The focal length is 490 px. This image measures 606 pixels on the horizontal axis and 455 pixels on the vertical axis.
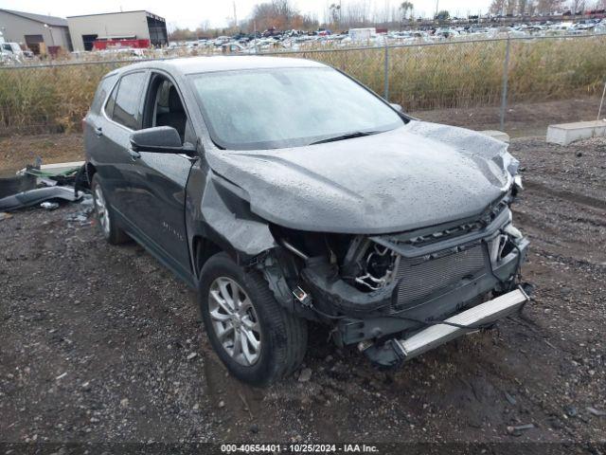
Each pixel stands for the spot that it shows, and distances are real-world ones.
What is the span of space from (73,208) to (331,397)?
17.2 ft

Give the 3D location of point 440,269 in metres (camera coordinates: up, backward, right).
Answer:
(-0.22, -2.51, 0.71)

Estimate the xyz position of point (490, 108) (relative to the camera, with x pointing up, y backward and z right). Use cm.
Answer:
(310, -1273, 488)

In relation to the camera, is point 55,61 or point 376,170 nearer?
point 376,170

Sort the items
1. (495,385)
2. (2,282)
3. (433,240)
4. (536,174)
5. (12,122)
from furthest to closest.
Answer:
(12,122) > (536,174) > (2,282) > (495,385) > (433,240)

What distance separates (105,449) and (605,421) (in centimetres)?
268

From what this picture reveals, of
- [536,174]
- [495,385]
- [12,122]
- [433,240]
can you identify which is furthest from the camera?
[12,122]

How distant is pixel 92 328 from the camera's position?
12.3 feet

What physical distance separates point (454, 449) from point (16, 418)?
2466 mm

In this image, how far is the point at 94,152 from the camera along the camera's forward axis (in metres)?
5.00

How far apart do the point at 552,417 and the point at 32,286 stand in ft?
14.1

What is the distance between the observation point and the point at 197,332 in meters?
3.61

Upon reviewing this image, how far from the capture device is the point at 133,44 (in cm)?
4028

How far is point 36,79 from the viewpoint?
11.3 metres

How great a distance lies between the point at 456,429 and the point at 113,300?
2951 millimetres

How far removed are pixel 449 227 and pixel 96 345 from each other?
8.59 ft

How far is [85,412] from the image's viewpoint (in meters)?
2.87

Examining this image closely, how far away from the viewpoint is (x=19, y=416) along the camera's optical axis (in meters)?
2.86

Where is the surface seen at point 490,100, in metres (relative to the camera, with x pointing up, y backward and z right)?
(3.35, -12.84, 4.92)

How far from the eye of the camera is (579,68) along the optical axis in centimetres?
1403

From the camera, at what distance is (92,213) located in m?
6.51

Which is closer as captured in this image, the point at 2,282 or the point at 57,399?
the point at 57,399

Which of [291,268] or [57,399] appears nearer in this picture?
[291,268]
